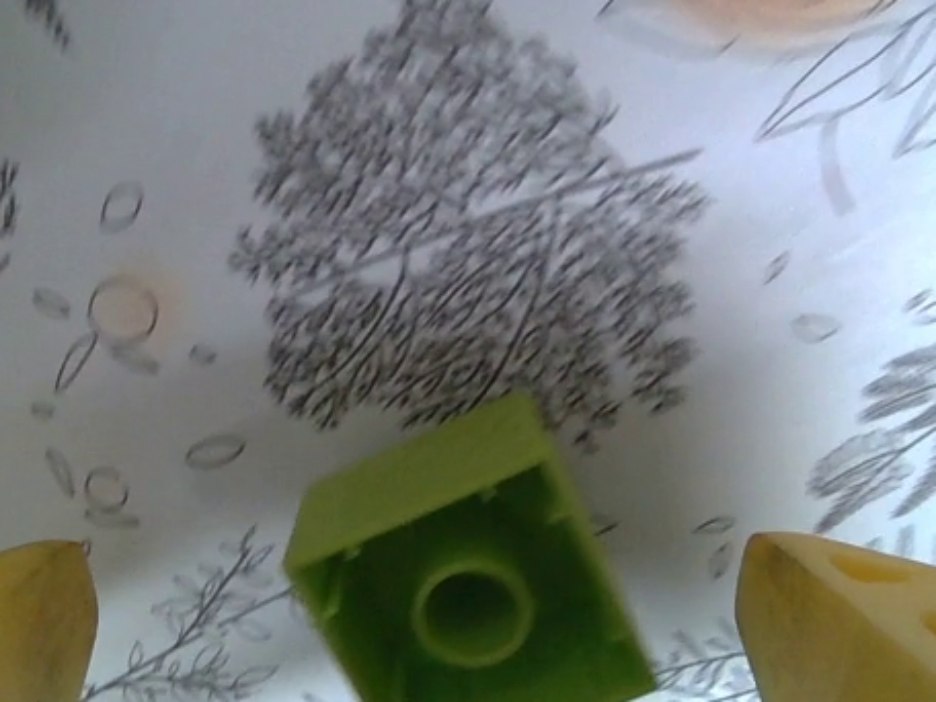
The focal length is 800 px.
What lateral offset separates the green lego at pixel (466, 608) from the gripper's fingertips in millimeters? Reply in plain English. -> Should be 6 millimeters right.
